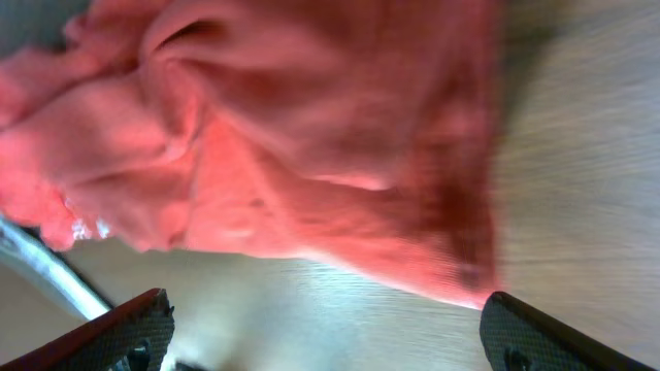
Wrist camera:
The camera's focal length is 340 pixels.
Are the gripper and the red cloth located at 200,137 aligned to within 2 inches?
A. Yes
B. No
B. No
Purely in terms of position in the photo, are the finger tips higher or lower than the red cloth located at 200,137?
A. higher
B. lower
B. lower
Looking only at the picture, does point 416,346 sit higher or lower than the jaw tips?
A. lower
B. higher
A. lower
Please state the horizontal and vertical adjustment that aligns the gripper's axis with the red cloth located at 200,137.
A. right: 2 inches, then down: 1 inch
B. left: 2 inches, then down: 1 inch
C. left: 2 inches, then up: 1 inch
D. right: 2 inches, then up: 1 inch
C. left: 2 inches, then up: 1 inch
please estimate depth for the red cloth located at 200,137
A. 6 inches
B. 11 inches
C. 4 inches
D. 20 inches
A. 6 inches
